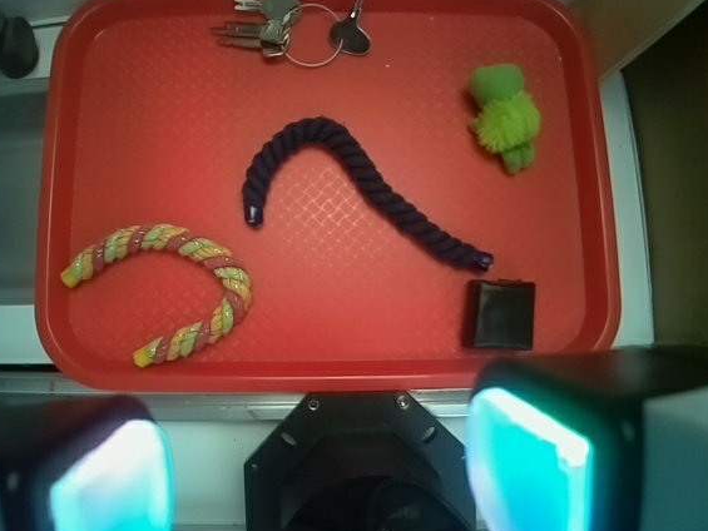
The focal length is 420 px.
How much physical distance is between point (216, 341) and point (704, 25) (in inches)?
15.54

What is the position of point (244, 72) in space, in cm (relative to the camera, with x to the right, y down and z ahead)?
(-8.2, -14.7, 30.7)

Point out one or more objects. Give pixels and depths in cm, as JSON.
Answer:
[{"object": "turtle", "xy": [505, 118], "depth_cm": 28.8}, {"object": "tray", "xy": [320, 331], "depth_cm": 29.2}]

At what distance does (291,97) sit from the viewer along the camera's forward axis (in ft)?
1.01

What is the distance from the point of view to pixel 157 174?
0.29m

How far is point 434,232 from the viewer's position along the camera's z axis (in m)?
0.29

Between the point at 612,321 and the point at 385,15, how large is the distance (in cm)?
28.6

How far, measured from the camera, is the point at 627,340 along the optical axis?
0.32 metres

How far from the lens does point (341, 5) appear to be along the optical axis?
315 mm

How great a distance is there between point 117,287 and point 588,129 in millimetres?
367

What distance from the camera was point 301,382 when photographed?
0.909 ft

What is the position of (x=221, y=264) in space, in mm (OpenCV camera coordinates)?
(-89, -1, 274)

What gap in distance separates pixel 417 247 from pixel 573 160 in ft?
0.46

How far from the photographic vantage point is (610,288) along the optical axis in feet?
0.98

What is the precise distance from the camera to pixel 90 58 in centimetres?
29.8
